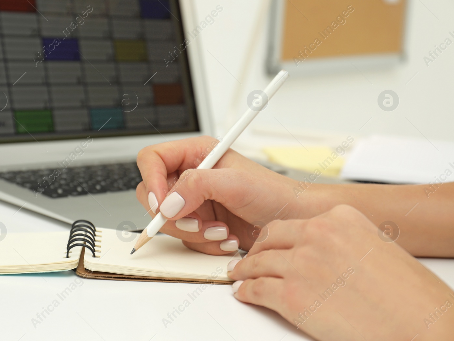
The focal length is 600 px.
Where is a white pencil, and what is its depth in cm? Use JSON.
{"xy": [222, 147], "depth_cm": 45.8}
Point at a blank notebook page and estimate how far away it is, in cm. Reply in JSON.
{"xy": [156, 258], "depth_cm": 42.8}
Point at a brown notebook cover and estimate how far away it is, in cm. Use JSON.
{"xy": [136, 278], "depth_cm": 40.9}
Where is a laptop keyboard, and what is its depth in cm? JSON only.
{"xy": [76, 180], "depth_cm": 58.2}
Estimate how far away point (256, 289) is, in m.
0.381
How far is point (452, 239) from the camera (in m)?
0.456
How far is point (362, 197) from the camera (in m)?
0.475
